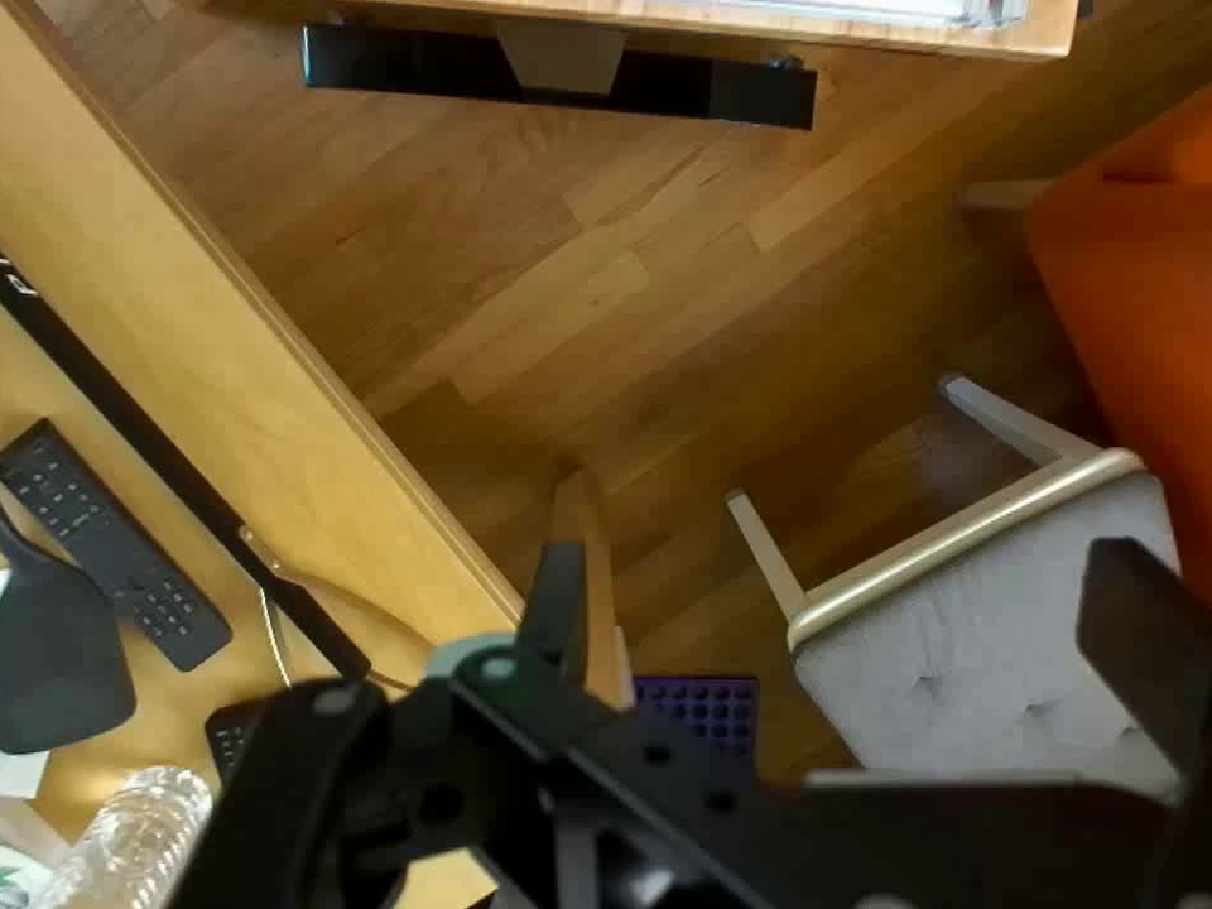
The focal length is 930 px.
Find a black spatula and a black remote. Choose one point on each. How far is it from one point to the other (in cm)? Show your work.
Black spatula: pixel (61, 696), depth ≈ 59.7 cm
Black remote: pixel (38, 465), depth ≈ 57.7 cm
Gap across the image ≈ 14.9 cm
Depth gap = 59.7 − 57.7 = 2.0 cm
Distance = √(gap across the image² + depth gap²) = √(14.9² + 2.0²) = 15.0 cm
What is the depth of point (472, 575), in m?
0.638
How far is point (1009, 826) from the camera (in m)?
0.090
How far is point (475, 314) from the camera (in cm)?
134.1
